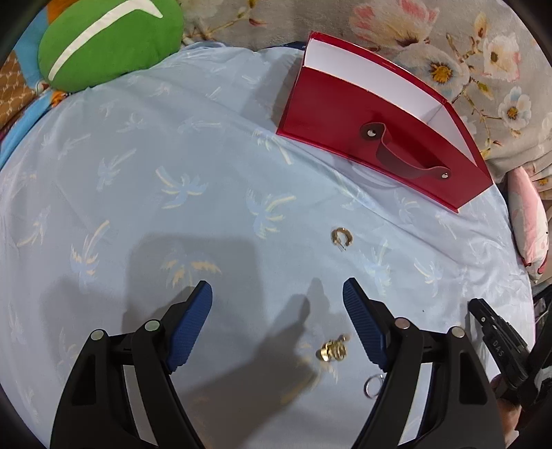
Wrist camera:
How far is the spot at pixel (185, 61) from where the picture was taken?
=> Looks like 11.6 inches.
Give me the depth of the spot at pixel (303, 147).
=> 9.0 inches, roughly.
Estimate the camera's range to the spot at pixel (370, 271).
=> Its depth is about 6.5 inches.
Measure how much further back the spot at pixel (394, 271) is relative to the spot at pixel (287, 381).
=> About 2.5 inches further away.
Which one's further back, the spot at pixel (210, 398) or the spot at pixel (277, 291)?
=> The spot at pixel (277, 291), I'd say.
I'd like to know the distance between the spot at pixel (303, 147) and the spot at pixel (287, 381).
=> Approximately 8.8 inches.
